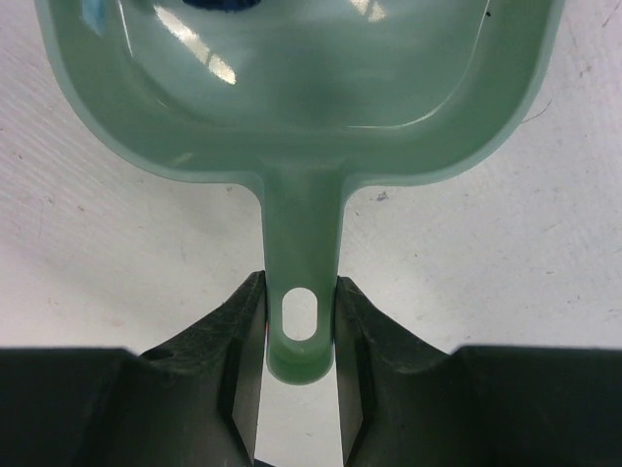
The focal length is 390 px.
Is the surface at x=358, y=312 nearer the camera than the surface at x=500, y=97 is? yes
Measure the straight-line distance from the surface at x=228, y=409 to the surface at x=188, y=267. approximately 0.134m
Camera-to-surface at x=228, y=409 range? approximately 0.067m
